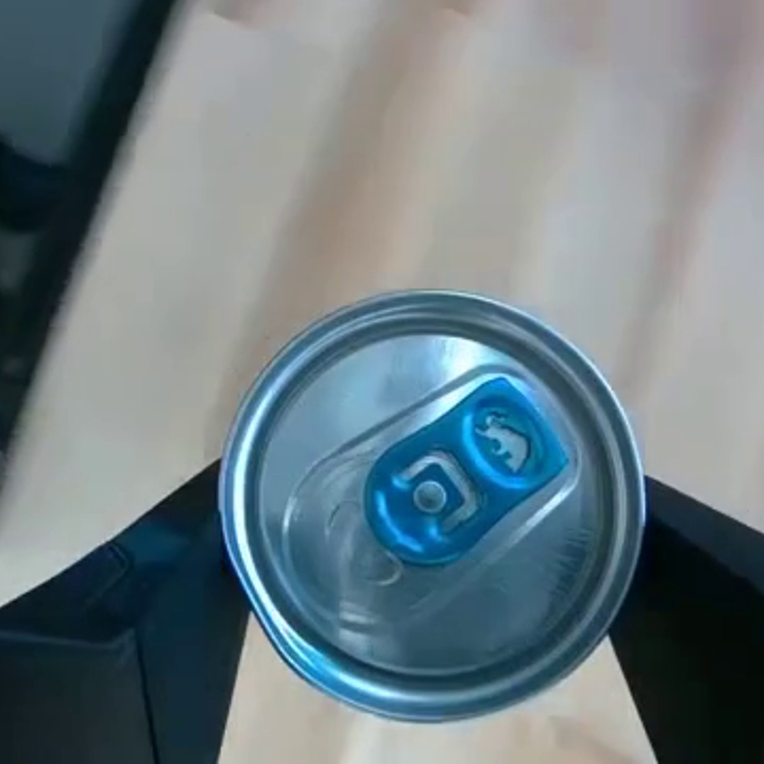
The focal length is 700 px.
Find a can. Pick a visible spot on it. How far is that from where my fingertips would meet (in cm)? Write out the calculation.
Where the fingertips would meet: pixel (438, 496), depth ≈ 10.9 cm
Can: pixel (431, 480), depth ≈ 8.5 cm
Ahead = object depth - fingertip depth = 8.5 - 10.9 = -2.4 cm
Right of the fingertips ≈ -0.3 cm
Down from the fingertips ≈ -0.6 cm
Total distance = √(ahead² + right² + down²) = √((-2.4)² + (-0.3)² + (-0.6)²) = 2.5 cm
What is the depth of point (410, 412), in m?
0.087
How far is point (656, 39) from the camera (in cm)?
23.1
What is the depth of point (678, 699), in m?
0.078
